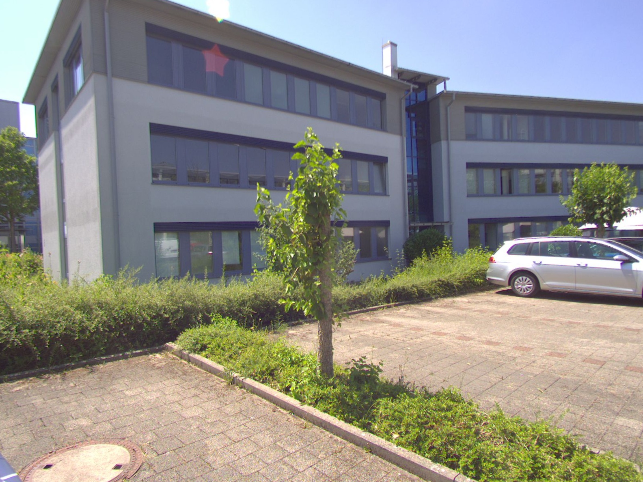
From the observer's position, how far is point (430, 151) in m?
24.4

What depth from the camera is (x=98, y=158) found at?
11852 millimetres

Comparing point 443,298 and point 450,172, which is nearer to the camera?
point 443,298

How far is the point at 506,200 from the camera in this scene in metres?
24.9

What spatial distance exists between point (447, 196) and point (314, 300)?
59.2 ft

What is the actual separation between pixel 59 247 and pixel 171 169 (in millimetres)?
8132

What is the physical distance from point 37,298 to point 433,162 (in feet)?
73.6

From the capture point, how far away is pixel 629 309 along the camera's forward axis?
837 cm

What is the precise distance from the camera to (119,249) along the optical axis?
40.0ft

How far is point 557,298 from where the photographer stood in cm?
1004

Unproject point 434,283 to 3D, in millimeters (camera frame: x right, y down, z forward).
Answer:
(2794, 1023, 10215)

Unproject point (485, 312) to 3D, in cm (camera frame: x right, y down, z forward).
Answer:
(319, 136, 813)

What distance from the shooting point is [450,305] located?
9.03 meters

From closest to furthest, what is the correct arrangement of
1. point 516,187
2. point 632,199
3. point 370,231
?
point 632,199
point 370,231
point 516,187

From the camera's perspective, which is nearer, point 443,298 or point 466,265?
point 443,298

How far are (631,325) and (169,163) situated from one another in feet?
42.2

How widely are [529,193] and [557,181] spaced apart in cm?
714

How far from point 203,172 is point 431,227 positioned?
1143 cm

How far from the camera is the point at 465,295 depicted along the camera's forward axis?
10.7 meters

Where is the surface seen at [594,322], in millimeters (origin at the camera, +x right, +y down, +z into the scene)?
(4608, 1348, 7166)

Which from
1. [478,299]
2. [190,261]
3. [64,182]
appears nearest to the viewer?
[478,299]

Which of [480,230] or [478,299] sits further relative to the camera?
[480,230]

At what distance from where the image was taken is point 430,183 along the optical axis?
24461mm
